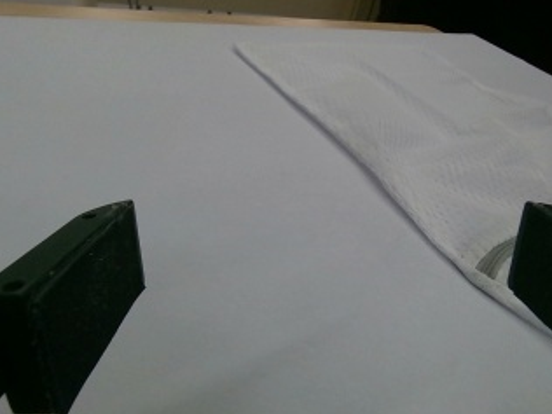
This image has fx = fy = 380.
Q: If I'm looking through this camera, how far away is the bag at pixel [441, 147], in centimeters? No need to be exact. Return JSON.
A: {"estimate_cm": 32}
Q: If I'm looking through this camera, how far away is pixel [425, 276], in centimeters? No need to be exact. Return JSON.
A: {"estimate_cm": 21}
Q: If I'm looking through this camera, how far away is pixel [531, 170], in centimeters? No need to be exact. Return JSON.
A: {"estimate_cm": 32}
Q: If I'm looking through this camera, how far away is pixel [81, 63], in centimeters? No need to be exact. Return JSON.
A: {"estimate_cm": 31}
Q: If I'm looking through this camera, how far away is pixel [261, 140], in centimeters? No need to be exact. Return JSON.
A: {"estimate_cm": 28}
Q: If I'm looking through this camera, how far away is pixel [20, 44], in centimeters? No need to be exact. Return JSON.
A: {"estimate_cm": 32}
